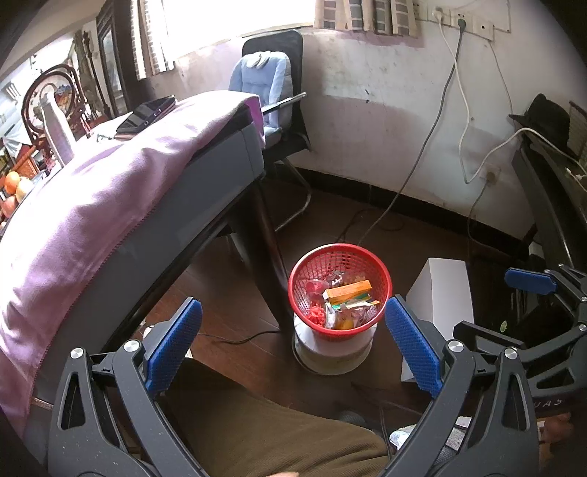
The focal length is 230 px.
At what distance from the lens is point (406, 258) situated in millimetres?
1001

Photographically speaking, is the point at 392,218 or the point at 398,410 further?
the point at 392,218

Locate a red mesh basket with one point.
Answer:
(304, 272)

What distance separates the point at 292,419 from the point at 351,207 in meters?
1.138

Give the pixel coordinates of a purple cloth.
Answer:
(91, 206)

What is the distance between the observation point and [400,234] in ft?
3.570

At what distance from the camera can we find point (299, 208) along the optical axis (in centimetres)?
127.8

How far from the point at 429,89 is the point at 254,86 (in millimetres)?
704

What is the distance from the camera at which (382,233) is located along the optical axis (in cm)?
110.5

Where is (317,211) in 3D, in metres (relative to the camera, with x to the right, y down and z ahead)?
(0.131, -0.137, 1.257)

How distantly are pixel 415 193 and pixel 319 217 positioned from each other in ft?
1.747

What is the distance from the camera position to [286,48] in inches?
24.34

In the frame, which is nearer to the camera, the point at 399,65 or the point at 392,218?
the point at 399,65

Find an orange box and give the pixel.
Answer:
[348, 288]

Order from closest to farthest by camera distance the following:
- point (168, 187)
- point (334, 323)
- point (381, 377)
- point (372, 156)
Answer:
point (168, 187) → point (334, 323) → point (381, 377) → point (372, 156)

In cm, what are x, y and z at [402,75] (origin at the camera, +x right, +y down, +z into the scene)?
(40.2, -59.5, 61.2)

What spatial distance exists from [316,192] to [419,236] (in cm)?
64.7

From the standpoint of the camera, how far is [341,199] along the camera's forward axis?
1289 mm

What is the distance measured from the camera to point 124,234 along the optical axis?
153 mm

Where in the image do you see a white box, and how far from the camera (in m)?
(440, 289), 0.582 m

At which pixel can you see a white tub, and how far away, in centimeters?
(330, 353), 51.0 centimeters

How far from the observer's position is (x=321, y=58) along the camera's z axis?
71.2 centimetres
